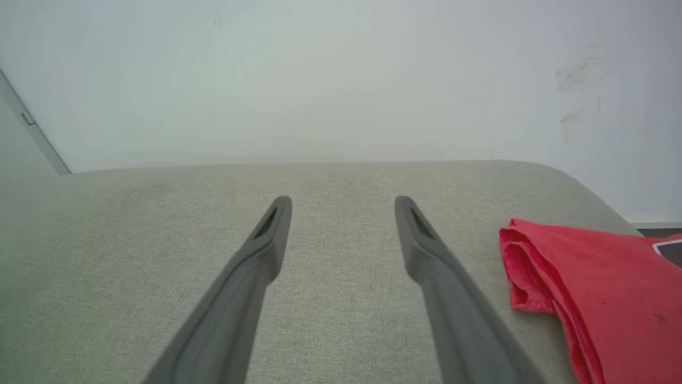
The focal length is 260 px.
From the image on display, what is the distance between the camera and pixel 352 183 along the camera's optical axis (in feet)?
1.35

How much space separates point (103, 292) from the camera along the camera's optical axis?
0.868 feet

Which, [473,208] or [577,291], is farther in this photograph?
[473,208]

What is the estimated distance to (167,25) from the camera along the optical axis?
54.7 centimetres

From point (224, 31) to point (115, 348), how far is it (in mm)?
576

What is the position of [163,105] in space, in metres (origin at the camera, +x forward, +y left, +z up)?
(0.648, 0.446, 0.214)

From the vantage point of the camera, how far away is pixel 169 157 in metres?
0.73

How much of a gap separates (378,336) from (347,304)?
38mm

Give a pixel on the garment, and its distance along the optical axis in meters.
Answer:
(602, 288), 0.193 meters

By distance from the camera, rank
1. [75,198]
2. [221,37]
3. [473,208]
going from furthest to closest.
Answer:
[221,37] > [75,198] > [473,208]

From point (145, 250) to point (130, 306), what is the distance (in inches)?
3.18

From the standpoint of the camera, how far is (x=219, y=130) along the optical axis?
665mm

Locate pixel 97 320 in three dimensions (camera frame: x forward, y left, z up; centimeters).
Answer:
(23.9, 23.4, -12.6)

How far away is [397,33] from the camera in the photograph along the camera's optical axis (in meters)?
0.51

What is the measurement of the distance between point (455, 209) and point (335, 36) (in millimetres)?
416

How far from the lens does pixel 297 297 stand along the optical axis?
9.65 inches

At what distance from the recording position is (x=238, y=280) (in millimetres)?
71
